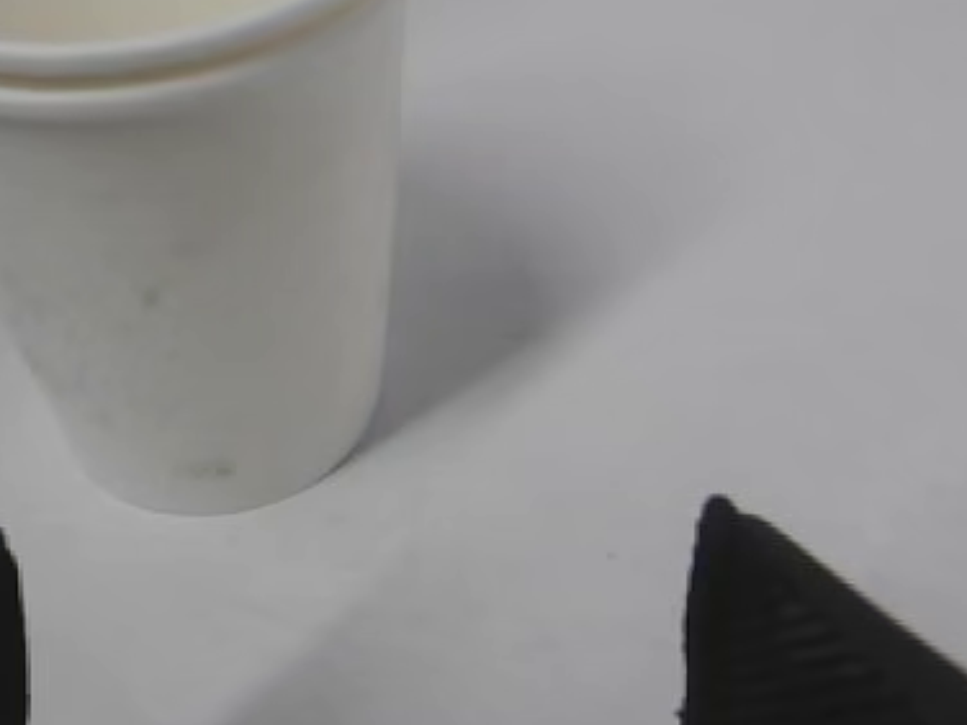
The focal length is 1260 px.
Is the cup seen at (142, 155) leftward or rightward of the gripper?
left
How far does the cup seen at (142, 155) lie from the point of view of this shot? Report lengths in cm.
12.9 centimetres
